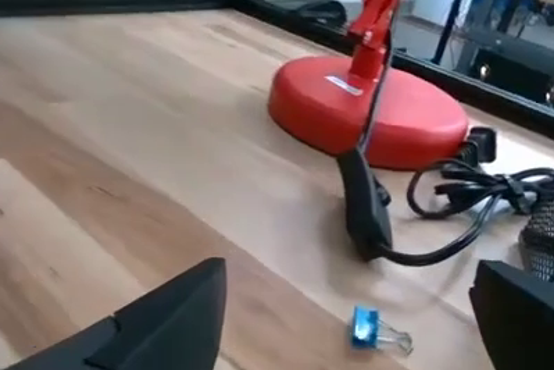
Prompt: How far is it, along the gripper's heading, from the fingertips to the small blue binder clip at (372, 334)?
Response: 4.2 cm

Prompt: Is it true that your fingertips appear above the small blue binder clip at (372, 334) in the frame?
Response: yes

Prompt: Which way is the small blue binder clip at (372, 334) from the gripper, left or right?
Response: right

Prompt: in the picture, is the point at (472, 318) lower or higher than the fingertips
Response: lower

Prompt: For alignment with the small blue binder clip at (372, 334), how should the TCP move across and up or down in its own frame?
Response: right by 1.2 cm, then down by 5.0 cm

